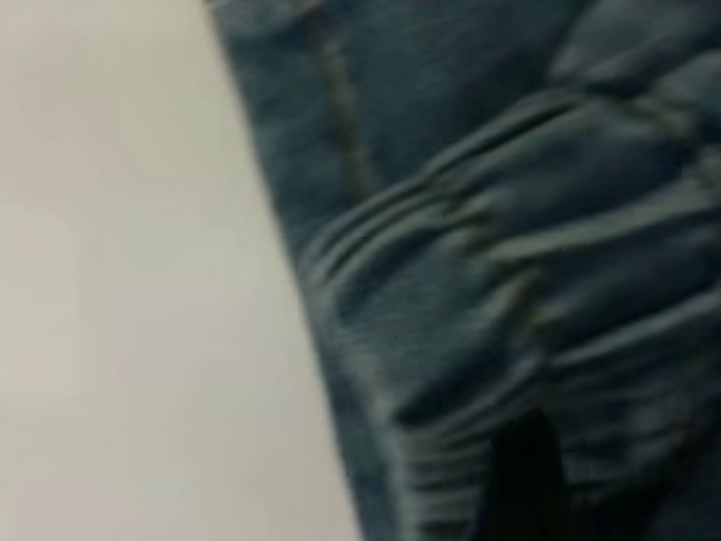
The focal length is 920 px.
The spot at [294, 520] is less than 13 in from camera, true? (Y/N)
Y.
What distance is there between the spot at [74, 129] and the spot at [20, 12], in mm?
23 mm.
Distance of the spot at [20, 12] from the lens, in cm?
17.8 cm.
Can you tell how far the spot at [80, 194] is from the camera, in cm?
18.5 cm.
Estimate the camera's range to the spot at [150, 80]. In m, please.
0.175 m.
